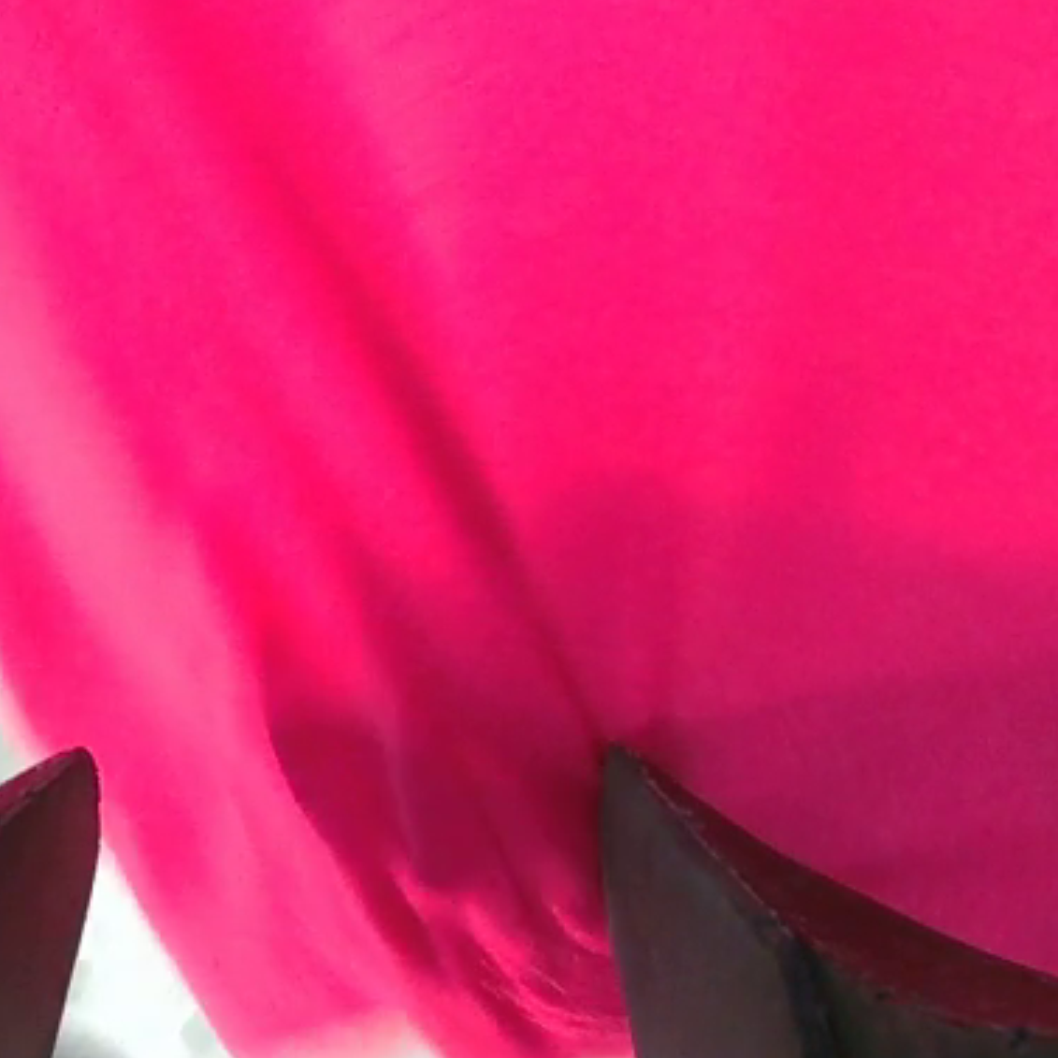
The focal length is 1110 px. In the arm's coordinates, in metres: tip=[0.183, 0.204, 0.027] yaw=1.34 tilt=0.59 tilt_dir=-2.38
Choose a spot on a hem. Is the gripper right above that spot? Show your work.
Hem: at (509, 1034)
Where the gripper would land: (394, 723)
Offset right in the picture ≈ 0.021 m
Offset up in the picture ≈ -0.057 m
Picture right, in the arm's axes = (cos(yaw), sin(yaw)) = (cos(1.34), sin(1.34)) = (0.229, 0.973)
Picture up, in the arm's axes = (-sin(yaw), cos(yaw)) = (-0.973, 0.229)
Move = offset right * picture right + offset up * picture up = 0.021 * (0.229, 0.973) + (-0.057) * (-0.973, 0.229) = (0.060, 0.007) m
New position = tip + move = (0.183, 0.204) + (0.060, 0.007) = (0.243, 0.211) m
Length of the move = sqrt(0.060^2 + 0.007^2) = 0.060 m
Lined up (within 0.02 m)? 0.060 >= 0.02, so no
